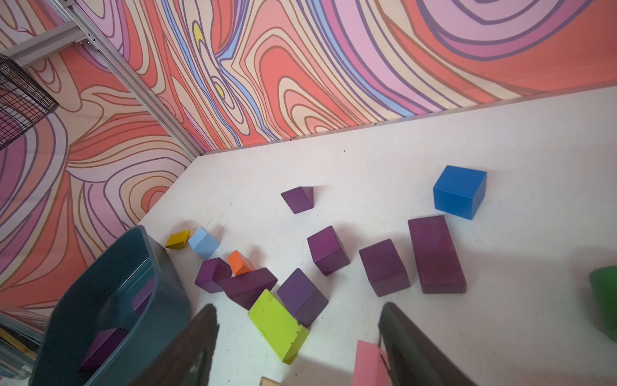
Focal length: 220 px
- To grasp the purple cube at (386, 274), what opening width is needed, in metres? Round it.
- 0.03 metres
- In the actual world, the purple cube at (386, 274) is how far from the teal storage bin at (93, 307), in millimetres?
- 483 millimetres
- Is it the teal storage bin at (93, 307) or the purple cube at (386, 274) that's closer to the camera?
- The purple cube
